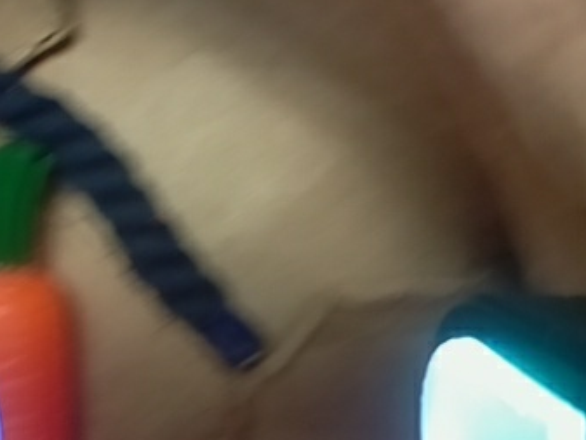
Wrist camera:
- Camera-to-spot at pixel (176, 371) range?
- 6.3 inches
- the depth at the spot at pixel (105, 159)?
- 5.6 inches
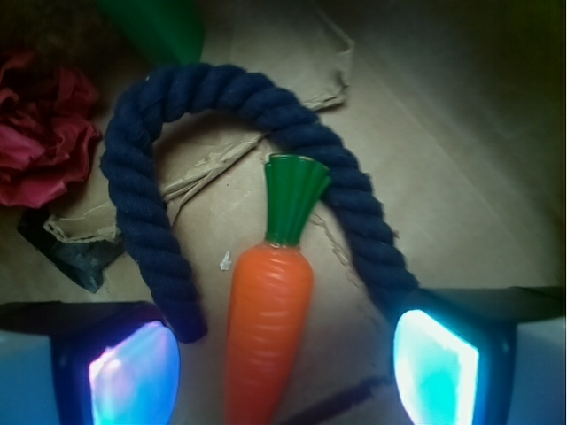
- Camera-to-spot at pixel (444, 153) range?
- 4.8 inches
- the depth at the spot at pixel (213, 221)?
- 5.0 inches
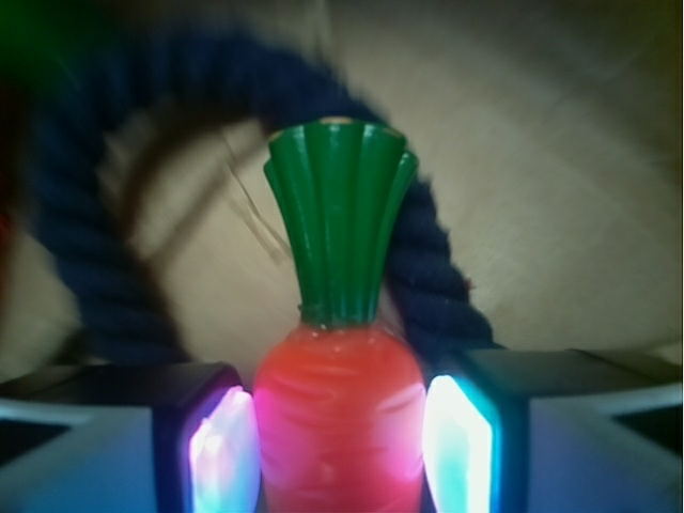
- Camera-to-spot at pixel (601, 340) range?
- 3.4 inches
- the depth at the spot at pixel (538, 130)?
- 3.5 inches
